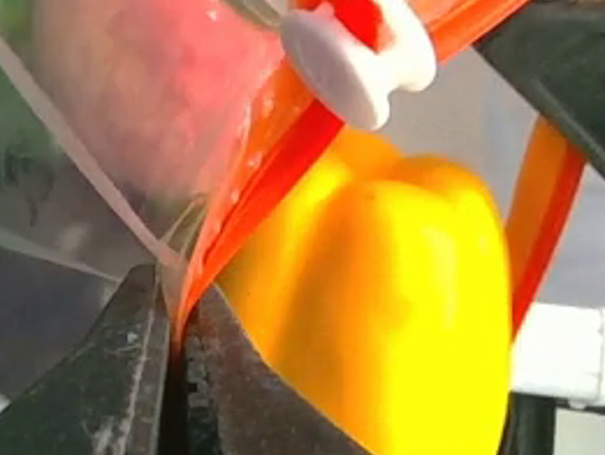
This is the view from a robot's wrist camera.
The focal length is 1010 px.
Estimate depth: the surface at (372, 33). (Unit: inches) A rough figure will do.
5
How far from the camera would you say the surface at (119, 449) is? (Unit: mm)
80
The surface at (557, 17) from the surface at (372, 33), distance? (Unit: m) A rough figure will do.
0.08
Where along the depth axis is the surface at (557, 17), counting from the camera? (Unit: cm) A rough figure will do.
19
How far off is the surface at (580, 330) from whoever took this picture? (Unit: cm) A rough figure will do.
56
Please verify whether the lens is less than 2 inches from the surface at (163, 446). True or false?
false
